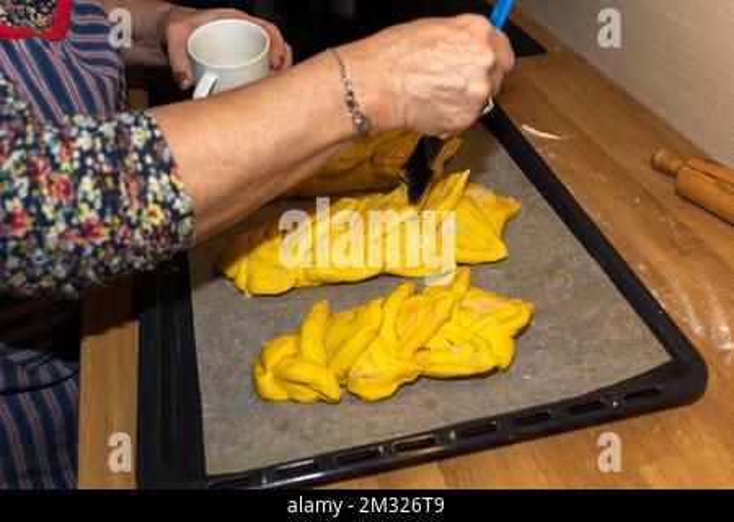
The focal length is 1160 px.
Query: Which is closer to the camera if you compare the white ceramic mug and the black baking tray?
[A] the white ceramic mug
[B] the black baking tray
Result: [B] the black baking tray
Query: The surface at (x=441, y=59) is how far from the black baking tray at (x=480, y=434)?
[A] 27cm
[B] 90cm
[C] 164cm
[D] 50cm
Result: [A] 27cm
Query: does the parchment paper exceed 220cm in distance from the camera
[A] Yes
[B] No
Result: [B] No
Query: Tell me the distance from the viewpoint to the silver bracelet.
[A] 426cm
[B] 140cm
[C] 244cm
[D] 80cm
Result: [D] 80cm
